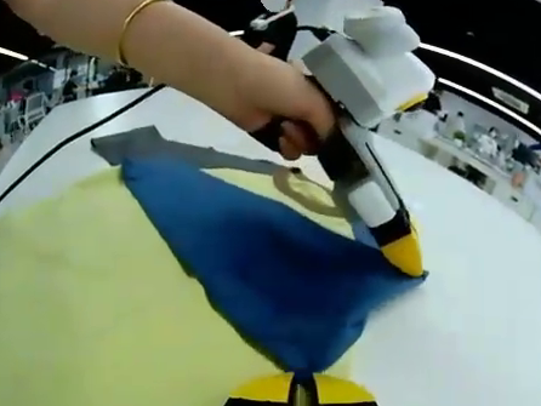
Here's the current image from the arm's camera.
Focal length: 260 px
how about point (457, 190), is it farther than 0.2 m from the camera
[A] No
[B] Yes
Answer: B
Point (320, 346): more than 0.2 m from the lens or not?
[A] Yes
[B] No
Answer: B
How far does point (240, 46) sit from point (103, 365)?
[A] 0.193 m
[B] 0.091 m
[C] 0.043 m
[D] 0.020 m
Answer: A
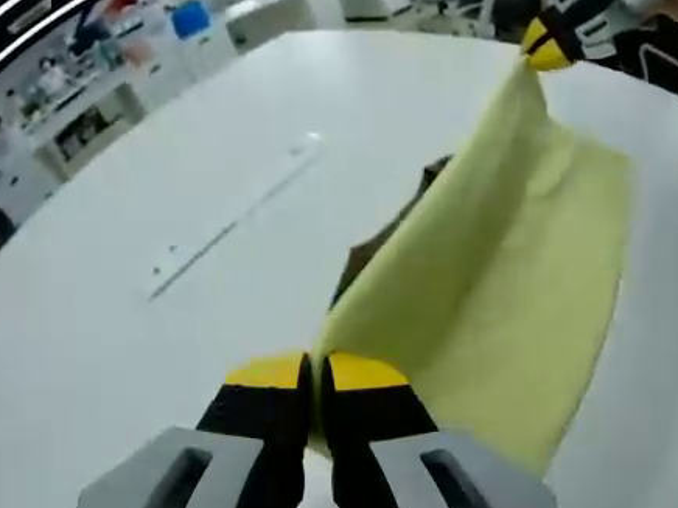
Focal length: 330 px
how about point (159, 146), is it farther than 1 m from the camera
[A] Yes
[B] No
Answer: B
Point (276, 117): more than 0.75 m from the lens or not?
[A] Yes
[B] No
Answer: B
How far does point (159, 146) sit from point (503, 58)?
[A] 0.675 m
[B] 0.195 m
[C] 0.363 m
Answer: A
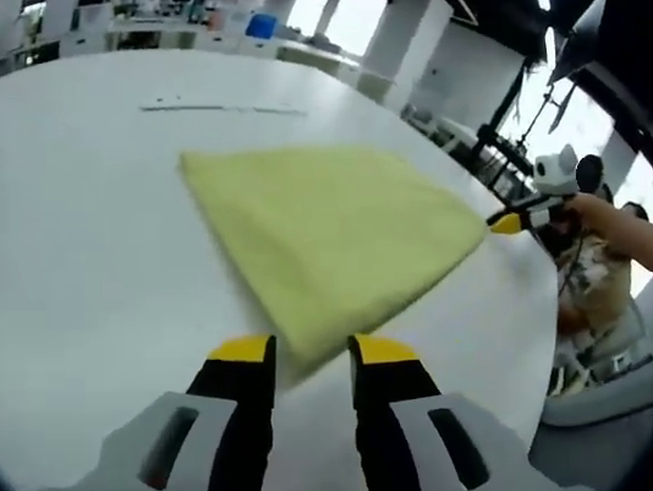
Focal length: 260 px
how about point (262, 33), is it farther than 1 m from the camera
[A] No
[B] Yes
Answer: B
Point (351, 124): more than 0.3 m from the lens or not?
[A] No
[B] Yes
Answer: B
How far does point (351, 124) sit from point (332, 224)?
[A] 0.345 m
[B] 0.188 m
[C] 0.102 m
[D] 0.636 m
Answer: A
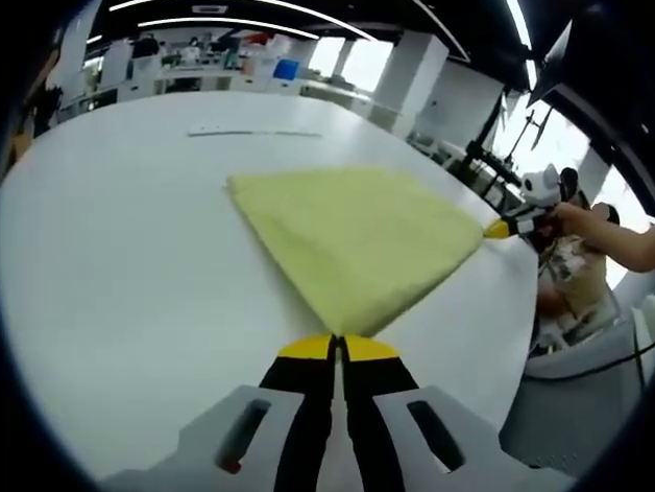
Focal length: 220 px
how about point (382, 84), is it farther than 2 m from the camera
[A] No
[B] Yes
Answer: B
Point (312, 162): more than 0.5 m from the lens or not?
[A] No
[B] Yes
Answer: A
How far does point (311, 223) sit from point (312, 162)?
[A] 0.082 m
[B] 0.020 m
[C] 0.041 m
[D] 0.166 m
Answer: D
